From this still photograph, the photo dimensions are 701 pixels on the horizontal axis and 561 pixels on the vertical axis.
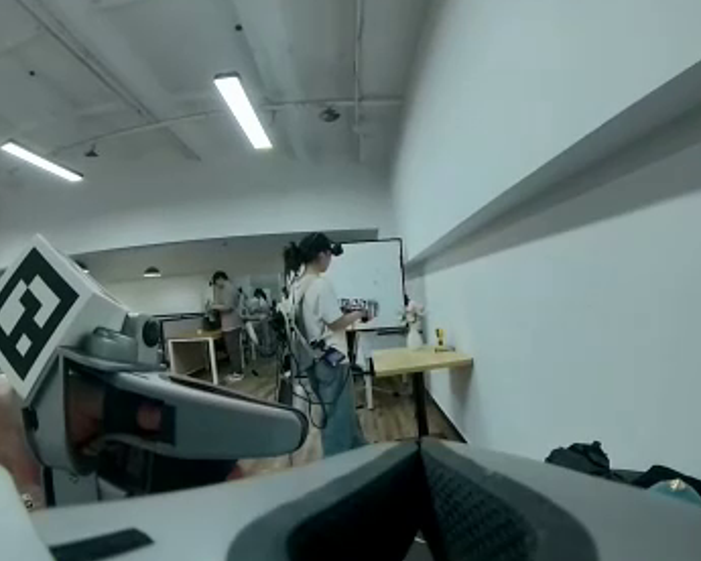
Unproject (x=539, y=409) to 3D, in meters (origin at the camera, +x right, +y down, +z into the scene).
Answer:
(0.708, 0.504, 0.969)

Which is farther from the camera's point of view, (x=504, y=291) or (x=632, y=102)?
(x=504, y=291)

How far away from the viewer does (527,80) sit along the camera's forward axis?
70.4cm

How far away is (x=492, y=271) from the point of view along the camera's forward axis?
1.39 meters

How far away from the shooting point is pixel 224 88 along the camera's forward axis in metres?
2.23

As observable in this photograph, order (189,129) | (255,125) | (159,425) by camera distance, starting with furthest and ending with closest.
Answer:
(189,129) > (255,125) > (159,425)

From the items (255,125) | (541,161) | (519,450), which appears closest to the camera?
(541,161)

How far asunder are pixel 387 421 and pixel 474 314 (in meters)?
1.49

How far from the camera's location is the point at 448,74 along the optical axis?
143.1 centimetres

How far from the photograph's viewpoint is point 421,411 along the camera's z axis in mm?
1983

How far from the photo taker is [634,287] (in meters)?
0.54

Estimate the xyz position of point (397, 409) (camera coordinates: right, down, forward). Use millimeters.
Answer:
(430, 1283, 2868)

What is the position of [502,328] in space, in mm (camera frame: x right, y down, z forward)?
(706, 225, 1298)

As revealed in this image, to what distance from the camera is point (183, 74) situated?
2.40 meters

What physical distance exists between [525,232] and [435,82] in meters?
1.21

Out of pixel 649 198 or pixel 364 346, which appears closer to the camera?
pixel 649 198

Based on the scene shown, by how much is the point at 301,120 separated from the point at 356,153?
103.7 cm

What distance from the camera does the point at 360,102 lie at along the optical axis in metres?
2.84

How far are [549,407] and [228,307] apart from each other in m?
4.61

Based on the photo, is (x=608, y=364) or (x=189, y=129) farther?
(x=189, y=129)

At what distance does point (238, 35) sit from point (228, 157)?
2.33 metres

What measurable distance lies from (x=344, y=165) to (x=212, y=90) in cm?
197.2

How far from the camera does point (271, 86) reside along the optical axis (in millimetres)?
2675
